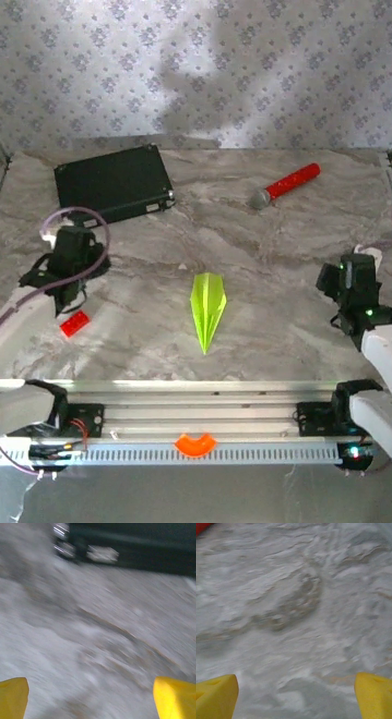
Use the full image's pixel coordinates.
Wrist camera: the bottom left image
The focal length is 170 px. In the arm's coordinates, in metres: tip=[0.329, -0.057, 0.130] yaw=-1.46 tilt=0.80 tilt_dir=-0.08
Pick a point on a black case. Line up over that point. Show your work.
Black case: pixel (140, 544)
Where the gripper would land: (72, 683)
Error right in the image ≈ 0.077 m
Error up in the image ≈ 0.169 m
Image right, in the arm's axes = (cos(yaw), sin(yaw)) = (cos(-1.46), sin(-1.46)) = (0.111, -0.994)
Image up, in the arm's axes = (-sin(yaw), cos(yaw)) = (0.994, 0.111)
Move = error right · image right + error up · image up = 0.077 · (0.111, -0.994) + 0.169 · (0.994, 0.111) = (0.177, -0.058) m
Goal = tip + move = (0.329, -0.057) + (0.177, -0.058) = (0.506, -0.115) m
Length of the move = √(0.177² + (-0.058)²) = 0.186 m
Lined up before the move (within 0.02 m)? 0.186 ≥ 0.02, so no
